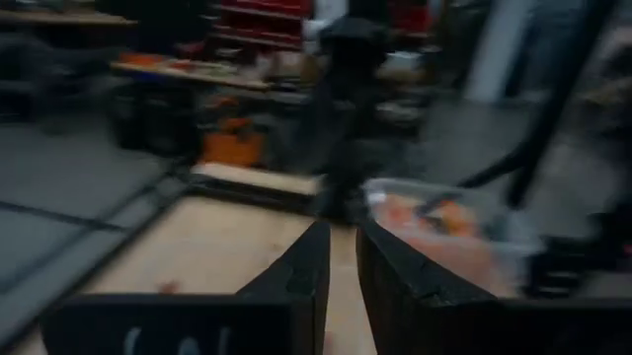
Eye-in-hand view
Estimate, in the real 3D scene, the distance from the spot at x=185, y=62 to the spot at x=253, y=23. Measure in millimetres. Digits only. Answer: 1677
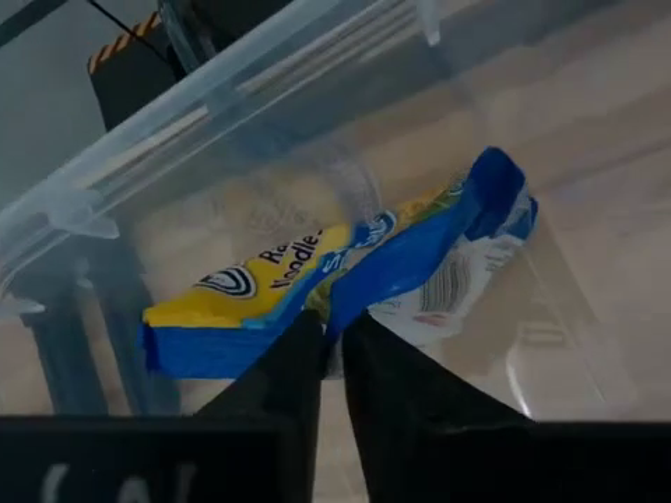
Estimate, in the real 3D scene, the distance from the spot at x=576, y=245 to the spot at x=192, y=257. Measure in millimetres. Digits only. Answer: 191
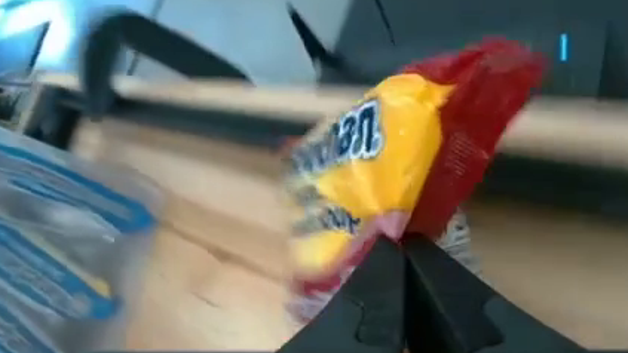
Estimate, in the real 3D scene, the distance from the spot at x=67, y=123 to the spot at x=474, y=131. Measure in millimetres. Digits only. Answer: 431
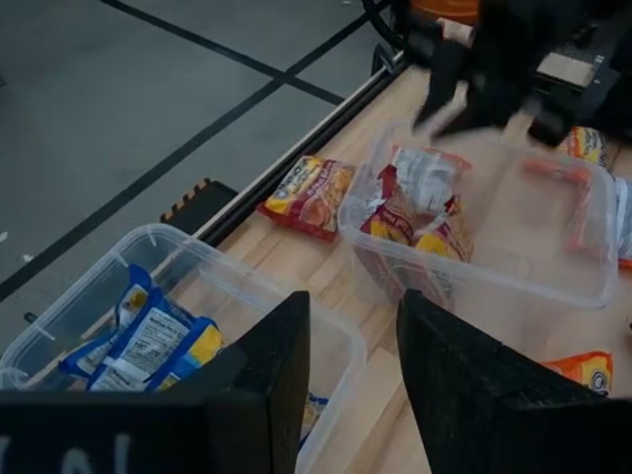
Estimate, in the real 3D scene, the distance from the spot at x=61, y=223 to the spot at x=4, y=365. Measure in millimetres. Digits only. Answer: 1648
